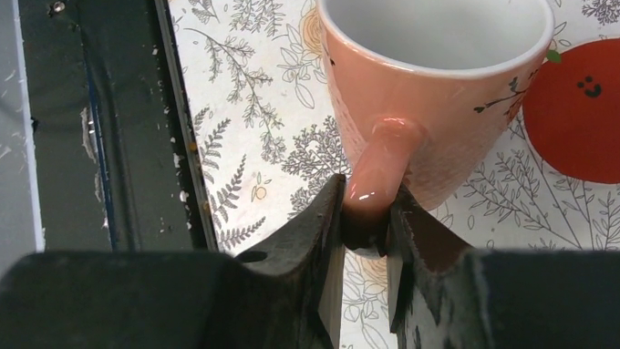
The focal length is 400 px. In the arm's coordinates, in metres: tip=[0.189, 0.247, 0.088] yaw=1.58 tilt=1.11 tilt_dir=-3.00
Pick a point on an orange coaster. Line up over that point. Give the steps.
Orange coaster: at (612, 105)
Spot straight below the gripper: (403, 197)
Error right in the image: about 0.113 m
Error up in the image: about 0.047 m
Image right, in the arm's axes = (cos(yaw), sin(yaw)) = (cos(1.58), sin(1.58)) = (-0.009, 1.000)
Image up, in the arm's axes = (-sin(yaw), cos(yaw)) = (-1.000, -0.009)
Move = error right * image right + error up * image up = 0.113 * (-0.009, 1.000) + 0.047 * (-1.000, -0.009) = (-0.048, 0.113) m
Target = tip + move = (0.189, 0.247) + (-0.048, 0.113) = (0.141, 0.360) m
Distance to move = sqrt((-0.048)^2 + 0.113^2) = 0.123 m
Already lined up (within 0.02 m)? 0.123 >= 0.02, so no
